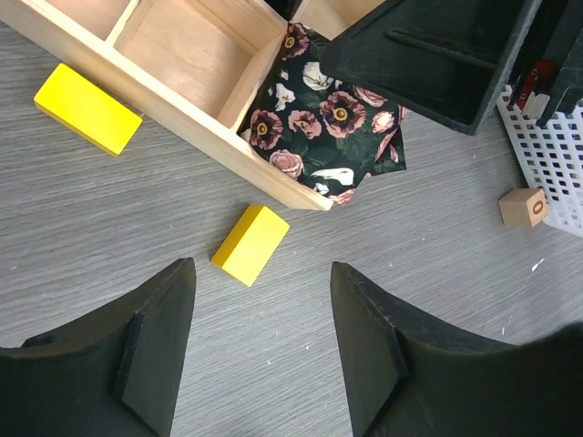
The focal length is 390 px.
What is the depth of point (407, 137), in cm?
34.8
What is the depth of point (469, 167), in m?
0.386
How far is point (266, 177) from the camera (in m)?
0.241
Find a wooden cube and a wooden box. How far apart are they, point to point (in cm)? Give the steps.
Wooden cube: at (524, 204), depth ≈ 38.6 cm
Wooden box: at (178, 54), depth ≈ 25.3 cm
Offset across the image ≈ 32.5 cm
Depth offset = 38.6 − 25.3 = 13.3 cm
Total distance = √(offset across the image² + depth offset²) = √(32.5² + 13.3²) = 35.1 cm
